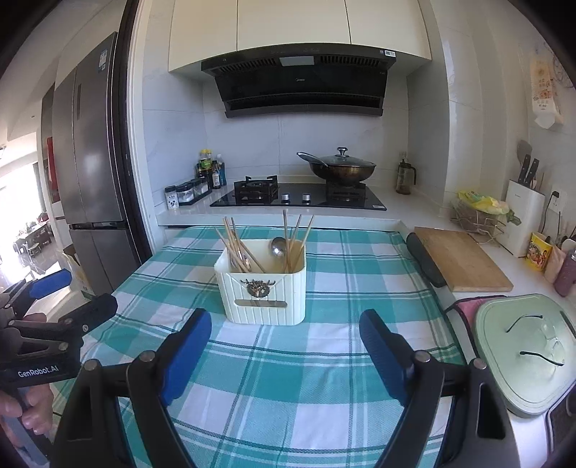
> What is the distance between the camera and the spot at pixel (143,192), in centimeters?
roughly 78.3 centimeters
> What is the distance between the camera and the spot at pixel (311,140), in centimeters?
roughly 116.8 centimeters
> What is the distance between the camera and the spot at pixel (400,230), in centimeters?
roughly 71.4 centimeters
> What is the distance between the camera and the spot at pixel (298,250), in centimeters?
roughly 44.4 centimeters
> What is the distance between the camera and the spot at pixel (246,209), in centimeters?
roughly 87.5 centimeters
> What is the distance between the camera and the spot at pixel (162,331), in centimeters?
roughly 38.9 centimeters
